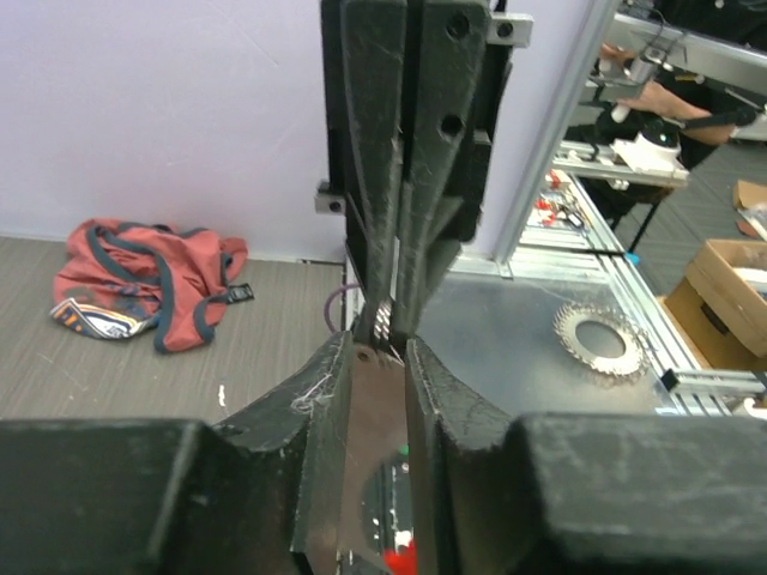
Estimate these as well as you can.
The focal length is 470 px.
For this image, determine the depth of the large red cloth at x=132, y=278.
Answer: 678 millimetres
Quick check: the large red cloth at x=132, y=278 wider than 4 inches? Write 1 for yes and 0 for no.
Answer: 1
